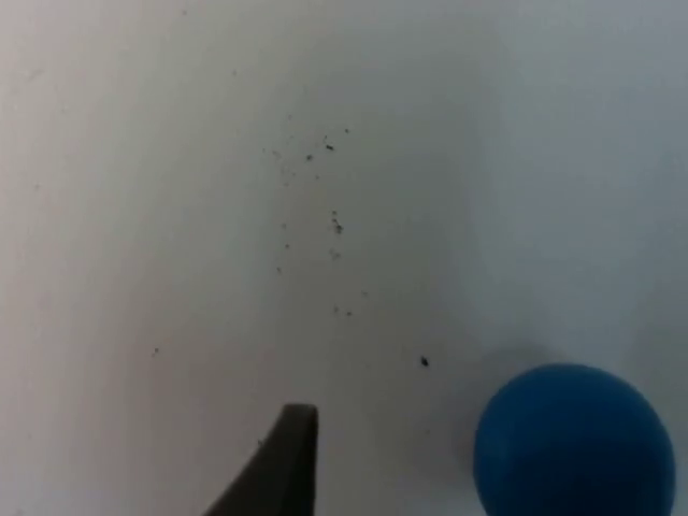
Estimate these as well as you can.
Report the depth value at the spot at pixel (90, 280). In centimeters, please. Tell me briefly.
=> Depth: 17.6 centimetres.
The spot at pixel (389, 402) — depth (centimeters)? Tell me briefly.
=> About 17.4 centimetres from the camera.
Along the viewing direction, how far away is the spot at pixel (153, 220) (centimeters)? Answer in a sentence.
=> I'd say 17.6 centimetres.
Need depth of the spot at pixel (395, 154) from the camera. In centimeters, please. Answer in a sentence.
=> I'd say 17.6 centimetres.
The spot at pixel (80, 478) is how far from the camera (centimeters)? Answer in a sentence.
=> That's 17.4 centimetres.
